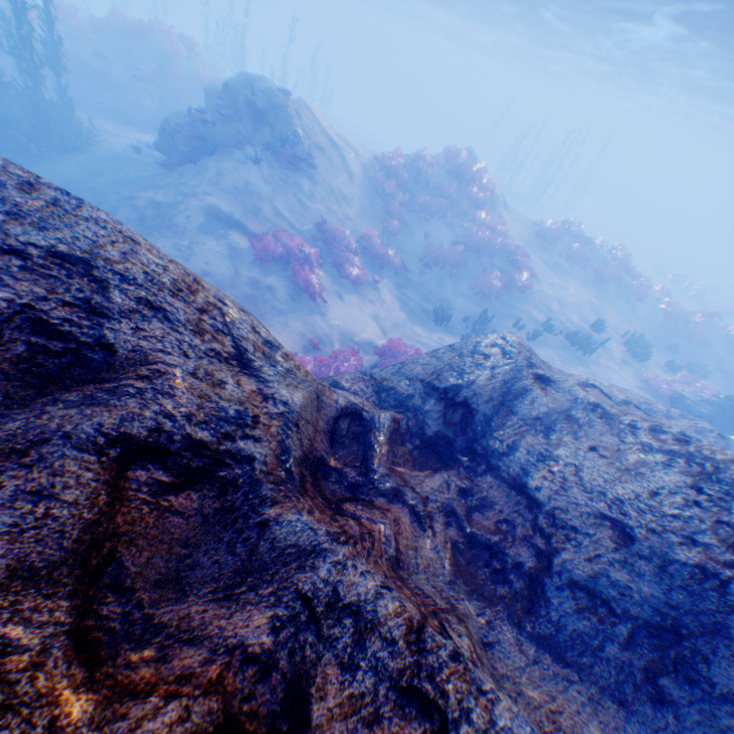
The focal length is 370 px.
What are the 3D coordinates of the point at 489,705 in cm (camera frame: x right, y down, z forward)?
(69, 191, 207)

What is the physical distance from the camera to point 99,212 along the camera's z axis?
2.59 meters

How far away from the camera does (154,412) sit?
224 cm

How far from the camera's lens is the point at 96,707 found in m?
1.43

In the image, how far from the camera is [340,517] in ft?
9.98

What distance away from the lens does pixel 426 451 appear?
16.6ft

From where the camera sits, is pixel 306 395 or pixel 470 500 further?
pixel 470 500

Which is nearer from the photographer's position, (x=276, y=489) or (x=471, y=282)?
(x=276, y=489)

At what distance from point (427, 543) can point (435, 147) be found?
66739 millimetres

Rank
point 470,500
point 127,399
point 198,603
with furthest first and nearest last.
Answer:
point 470,500, point 127,399, point 198,603

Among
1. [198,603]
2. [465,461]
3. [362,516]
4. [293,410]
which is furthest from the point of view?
[465,461]

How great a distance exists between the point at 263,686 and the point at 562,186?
92152mm

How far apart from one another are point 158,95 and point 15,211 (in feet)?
85.2

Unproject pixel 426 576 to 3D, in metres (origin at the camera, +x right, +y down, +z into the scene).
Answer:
(0.56, 1.97, 3.45)

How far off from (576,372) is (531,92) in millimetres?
92234

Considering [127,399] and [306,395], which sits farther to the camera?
[306,395]

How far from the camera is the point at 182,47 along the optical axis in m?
21.9

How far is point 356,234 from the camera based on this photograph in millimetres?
15422

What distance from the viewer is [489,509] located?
182 inches

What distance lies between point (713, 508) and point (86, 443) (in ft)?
19.4

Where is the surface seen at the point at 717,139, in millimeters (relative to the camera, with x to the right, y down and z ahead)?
(44930, -29193, 47062)

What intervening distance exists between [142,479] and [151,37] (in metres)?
30.8

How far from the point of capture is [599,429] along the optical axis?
19.4 ft
